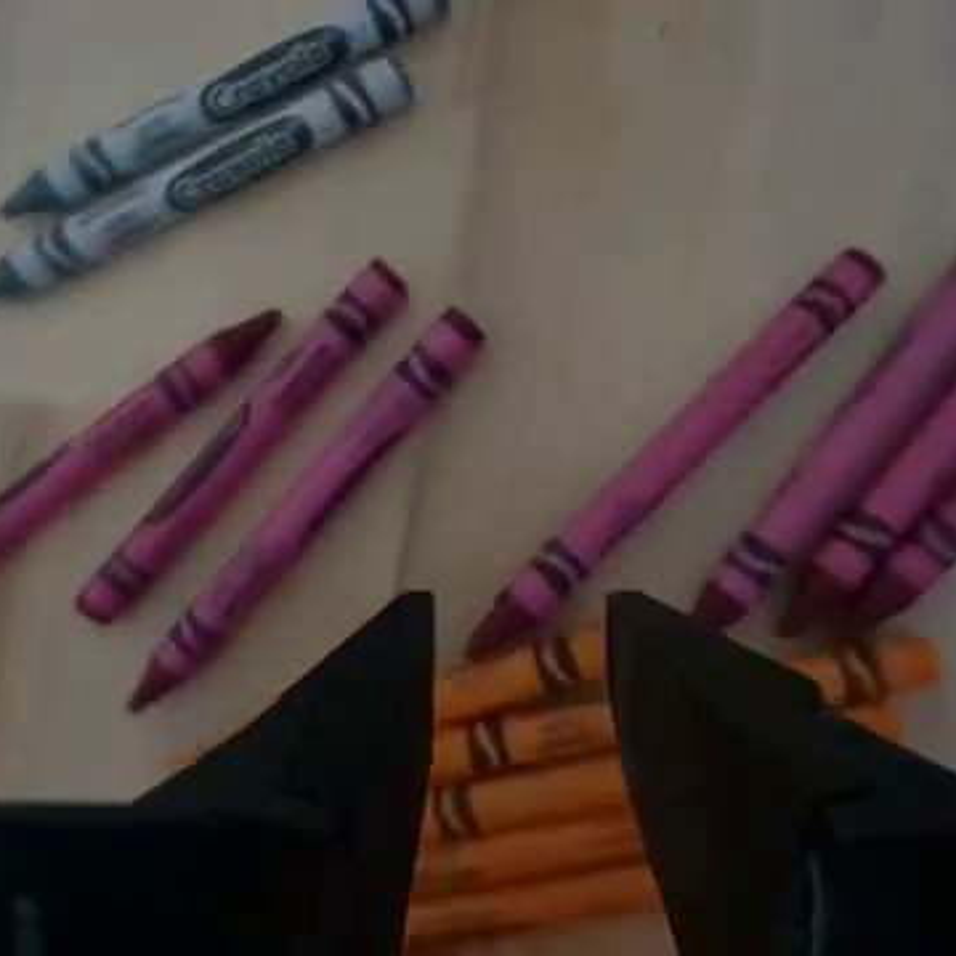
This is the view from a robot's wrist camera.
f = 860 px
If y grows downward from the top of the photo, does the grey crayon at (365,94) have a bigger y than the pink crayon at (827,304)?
No

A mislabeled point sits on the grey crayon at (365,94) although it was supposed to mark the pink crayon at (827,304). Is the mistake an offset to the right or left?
Left

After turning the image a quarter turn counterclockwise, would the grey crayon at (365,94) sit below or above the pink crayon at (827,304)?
Below

